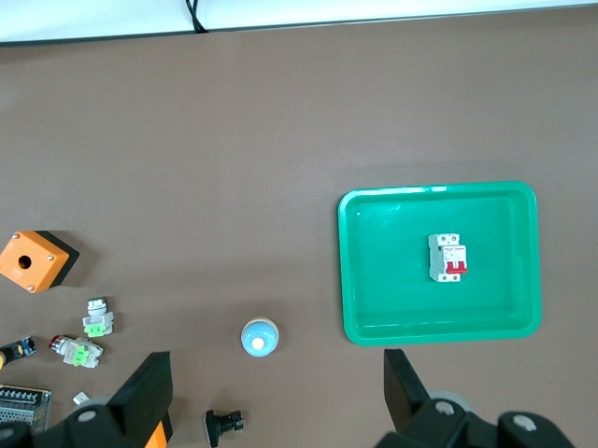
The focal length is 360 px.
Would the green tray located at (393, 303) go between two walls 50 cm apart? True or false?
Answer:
true
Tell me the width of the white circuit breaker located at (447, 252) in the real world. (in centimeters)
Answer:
About 6.0 cm across.
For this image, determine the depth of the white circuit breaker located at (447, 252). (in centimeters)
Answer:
Estimated at 56.9 cm.
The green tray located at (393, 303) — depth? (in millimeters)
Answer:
About 632 mm.
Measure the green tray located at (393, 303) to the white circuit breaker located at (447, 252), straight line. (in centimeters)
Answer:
The distance is about 13.2 cm.
